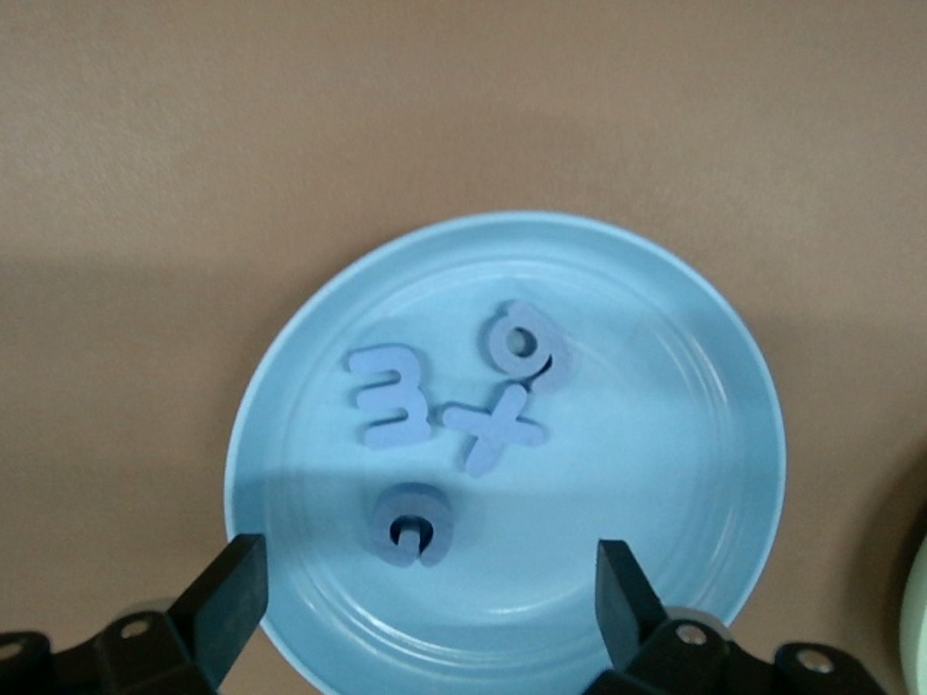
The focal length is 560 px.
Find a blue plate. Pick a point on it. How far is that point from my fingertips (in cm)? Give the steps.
Where the fingertips would meet: pixel (432, 565), depth ≈ 16.4 cm
Blue plate: pixel (724, 433), depth ≈ 21.0 cm
Ahead = object depth − fingertip depth = 21.0 − 16.4 = 4.6 cm
Right of the fingertips ≈ 10.7 cm
Down from the fingertips ≈ -3.2 cm
Total distance = √(ahead² + right² + down²) = √(4.6² + 10.7² + (-3.2)²) = 12.1 cm
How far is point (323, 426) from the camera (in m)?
0.20
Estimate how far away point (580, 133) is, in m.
0.20
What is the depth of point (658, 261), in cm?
18.4
